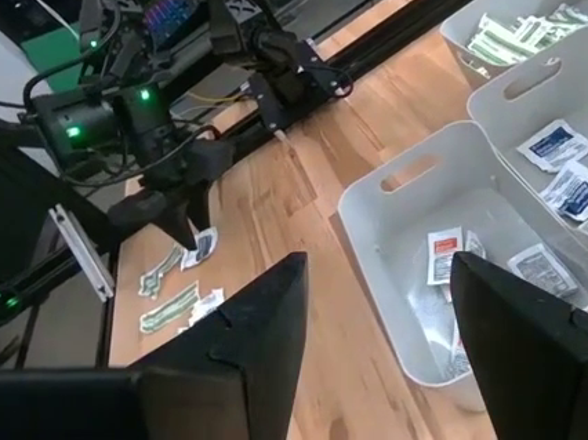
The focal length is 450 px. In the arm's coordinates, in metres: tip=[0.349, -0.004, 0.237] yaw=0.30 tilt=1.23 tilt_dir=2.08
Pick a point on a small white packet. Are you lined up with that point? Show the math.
Small white packet: pixel (558, 145)
Where the gripper would land if lowered straight down: below the picture
Offset right in the picture ≈ 0.079 m
Offset up in the picture ≈ 0.261 m
Picture right, in the arm's axes = (cos(yaw), sin(yaw)) = (cos(0.30), sin(0.30)) = (0.955, 0.296)
Picture up, in the arm's axes = (-sin(yaw), cos(yaw)) = (-0.296, 0.955)
Move = offset right × picture right + offset up × picture up = 0.079 × (0.955, 0.296) + 0.261 × (-0.296, 0.955) = (-0.002, 0.273) m
Target = tip + move = (0.349, -0.004) + (-0.002, 0.273) = (0.347, 0.269) m
Length of the move = √((-0.002)² + 0.273²) = 0.273 m
Lined up (within 0.02 m)? 0.273 ≥ 0.02, so no
